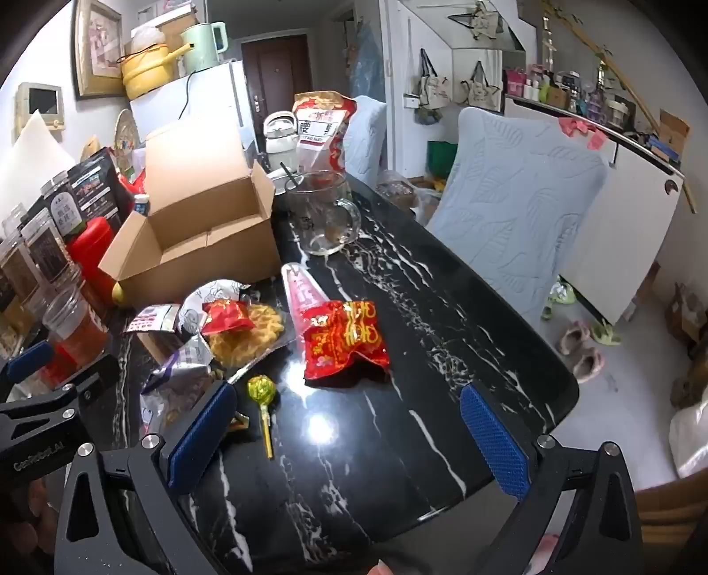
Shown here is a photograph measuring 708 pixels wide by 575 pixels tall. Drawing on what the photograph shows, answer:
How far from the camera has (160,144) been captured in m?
0.436

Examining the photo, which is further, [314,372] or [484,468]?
[314,372]

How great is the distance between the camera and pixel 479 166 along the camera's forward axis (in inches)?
23.72

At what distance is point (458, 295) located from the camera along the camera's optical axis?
0.326m

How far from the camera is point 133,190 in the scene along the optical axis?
39.8cm

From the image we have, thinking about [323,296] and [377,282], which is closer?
[323,296]

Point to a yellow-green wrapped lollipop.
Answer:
(262, 389)

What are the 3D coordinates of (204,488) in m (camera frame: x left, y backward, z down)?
(0.130, -0.177, 0.168)

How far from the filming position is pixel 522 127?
491 mm

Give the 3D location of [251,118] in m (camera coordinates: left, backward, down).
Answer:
(0.420, -0.928, -0.795)

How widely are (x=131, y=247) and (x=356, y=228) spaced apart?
0.366 metres

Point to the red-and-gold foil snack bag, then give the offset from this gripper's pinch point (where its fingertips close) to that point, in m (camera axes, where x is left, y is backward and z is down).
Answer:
[345, 341], offset (0.004, -0.121, 0.000)

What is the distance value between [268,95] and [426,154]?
2.519 meters

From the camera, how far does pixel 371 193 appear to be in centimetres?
56.5

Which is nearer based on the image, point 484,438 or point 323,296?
point 484,438

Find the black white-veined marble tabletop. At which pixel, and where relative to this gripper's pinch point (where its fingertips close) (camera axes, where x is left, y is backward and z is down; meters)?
[443,301], offset (-0.114, -0.191, -0.037)

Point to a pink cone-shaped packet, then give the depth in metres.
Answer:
(301, 288), 0.321 metres

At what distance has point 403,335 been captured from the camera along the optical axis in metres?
0.289

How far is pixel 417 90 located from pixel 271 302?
2145 millimetres

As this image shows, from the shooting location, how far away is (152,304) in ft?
1.028

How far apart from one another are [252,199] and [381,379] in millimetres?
446
